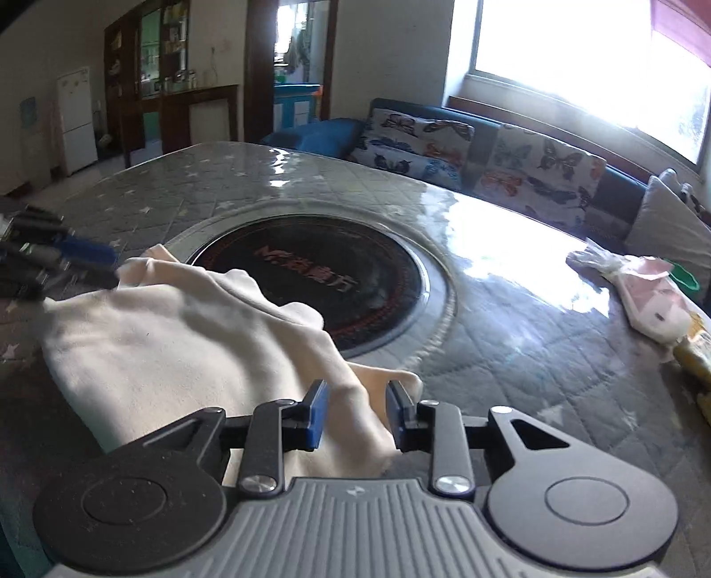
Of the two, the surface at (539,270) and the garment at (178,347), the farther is the surface at (539,270).
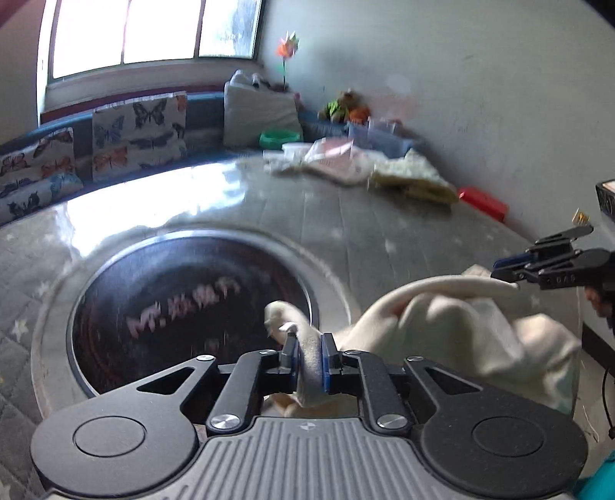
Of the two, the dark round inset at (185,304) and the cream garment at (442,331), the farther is the dark round inset.
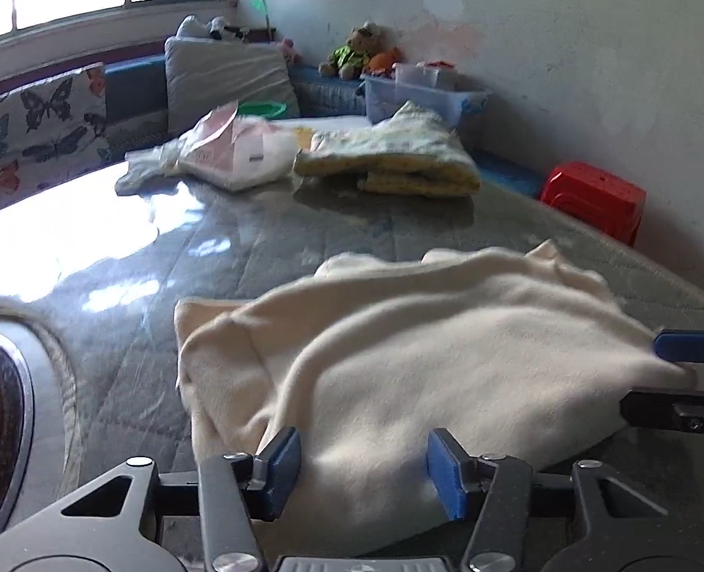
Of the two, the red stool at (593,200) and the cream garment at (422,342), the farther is the red stool.
